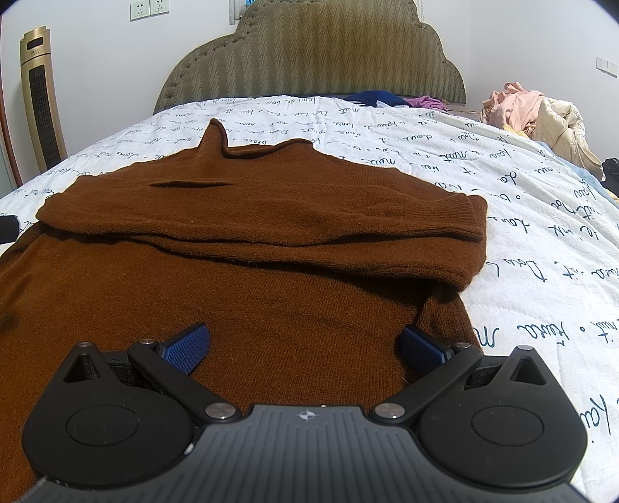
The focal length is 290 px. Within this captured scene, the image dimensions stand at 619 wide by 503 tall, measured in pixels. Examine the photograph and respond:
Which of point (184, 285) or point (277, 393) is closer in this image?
point (277, 393)

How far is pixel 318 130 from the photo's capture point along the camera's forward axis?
0.457 m

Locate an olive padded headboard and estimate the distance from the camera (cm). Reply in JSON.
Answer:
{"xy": [310, 58], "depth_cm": 114.3}

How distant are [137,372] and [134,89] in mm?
1307

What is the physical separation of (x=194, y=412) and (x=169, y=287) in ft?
0.389

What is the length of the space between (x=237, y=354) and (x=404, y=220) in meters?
0.142

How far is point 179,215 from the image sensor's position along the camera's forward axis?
210 mm

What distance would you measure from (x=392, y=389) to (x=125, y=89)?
4.441ft

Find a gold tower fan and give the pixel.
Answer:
(39, 97)

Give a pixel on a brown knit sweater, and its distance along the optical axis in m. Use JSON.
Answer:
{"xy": [271, 240], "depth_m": 0.187}

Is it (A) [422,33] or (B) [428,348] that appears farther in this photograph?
(A) [422,33]

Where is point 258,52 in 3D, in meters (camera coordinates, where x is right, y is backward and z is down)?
(-0.211, -1.026, -0.923)

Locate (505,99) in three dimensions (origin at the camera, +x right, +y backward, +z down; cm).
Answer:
(69.4, -70.3, -55.8)

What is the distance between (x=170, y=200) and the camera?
231mm

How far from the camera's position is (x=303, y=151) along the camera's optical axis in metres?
0.339

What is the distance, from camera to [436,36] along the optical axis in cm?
134.9

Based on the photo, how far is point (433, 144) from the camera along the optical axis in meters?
0.400

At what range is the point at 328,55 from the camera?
1171mm

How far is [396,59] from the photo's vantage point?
4.381 ft
